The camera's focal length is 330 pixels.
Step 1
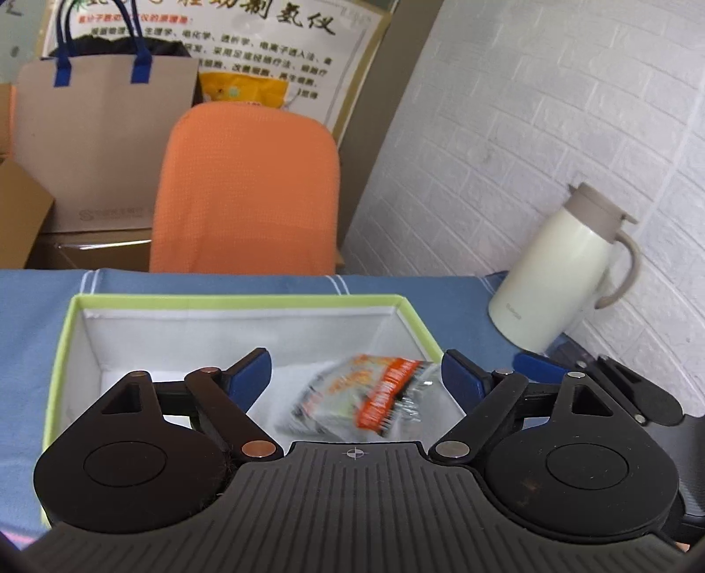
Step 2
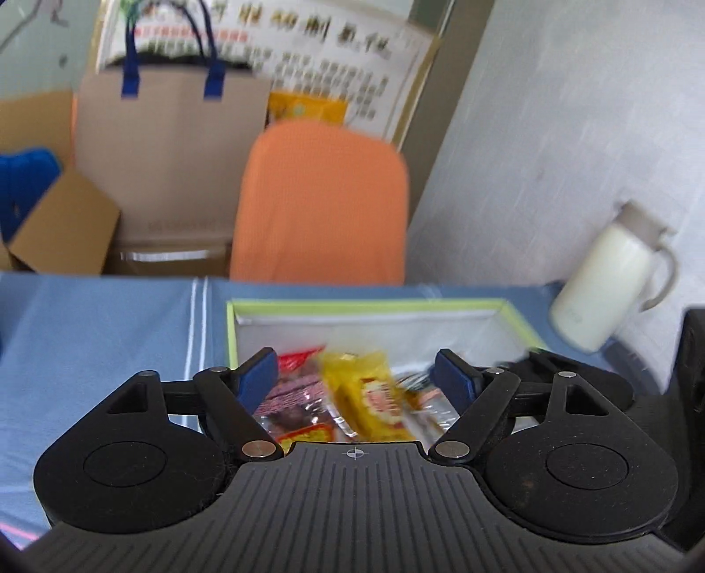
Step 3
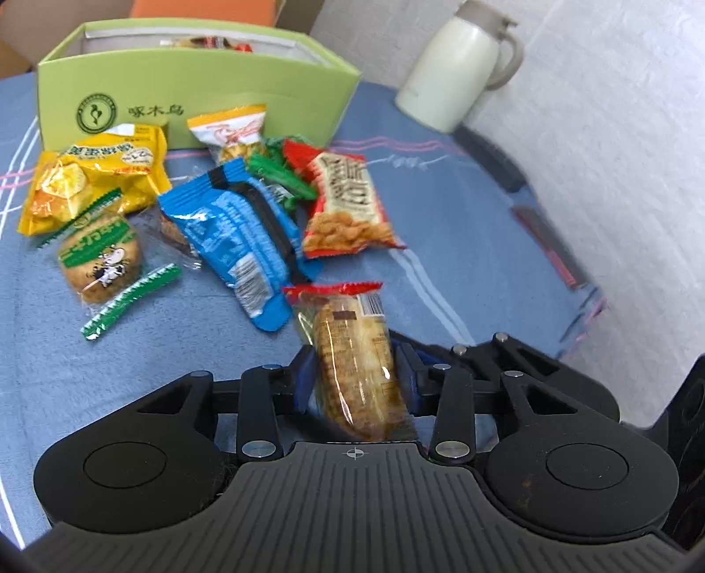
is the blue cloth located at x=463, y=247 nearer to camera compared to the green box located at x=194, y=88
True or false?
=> False
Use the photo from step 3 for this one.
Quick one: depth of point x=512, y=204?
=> Looks like 0.473 m.
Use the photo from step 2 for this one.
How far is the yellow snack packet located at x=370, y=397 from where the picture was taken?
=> 0.234 m from the camera.
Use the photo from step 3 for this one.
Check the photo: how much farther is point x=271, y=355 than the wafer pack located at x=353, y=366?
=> Around 0.034 m, I think.
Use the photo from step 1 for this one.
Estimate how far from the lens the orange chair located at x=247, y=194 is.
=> Looks like 0.572 m.
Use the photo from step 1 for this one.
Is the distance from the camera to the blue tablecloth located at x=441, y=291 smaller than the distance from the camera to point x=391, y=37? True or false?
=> True
